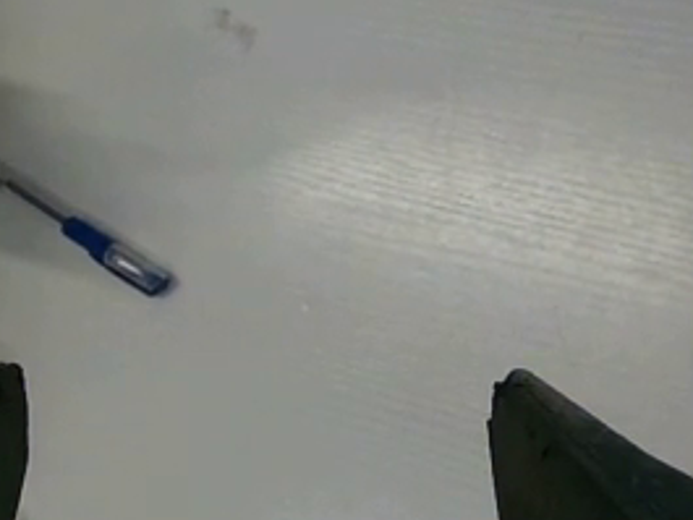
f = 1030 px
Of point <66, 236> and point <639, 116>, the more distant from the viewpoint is point <66, 236>.
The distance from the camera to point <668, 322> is 348 mm.
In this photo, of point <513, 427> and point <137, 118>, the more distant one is point <137, 118>.
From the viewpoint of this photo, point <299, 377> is 420 mm away.
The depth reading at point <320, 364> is 415 mm.
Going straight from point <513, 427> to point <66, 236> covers 377 mm.
